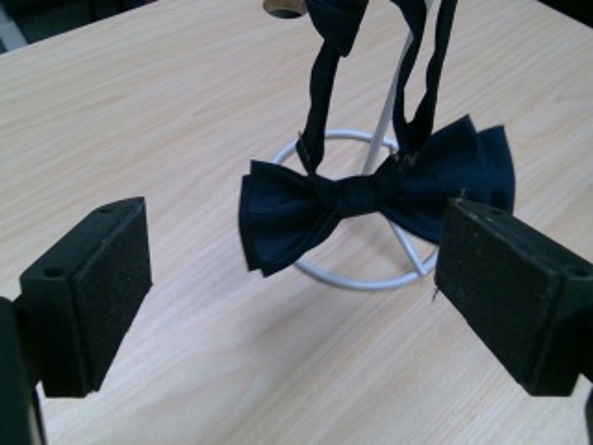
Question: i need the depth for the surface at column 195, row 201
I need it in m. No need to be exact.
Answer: 0.28m

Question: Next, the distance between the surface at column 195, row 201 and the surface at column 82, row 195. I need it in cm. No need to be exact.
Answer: 8cm

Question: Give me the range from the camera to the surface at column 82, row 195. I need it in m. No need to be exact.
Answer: 0.28m

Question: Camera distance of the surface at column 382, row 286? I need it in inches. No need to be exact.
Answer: 10in

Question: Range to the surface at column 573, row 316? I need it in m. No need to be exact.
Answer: 0.07m

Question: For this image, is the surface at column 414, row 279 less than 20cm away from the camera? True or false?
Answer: false

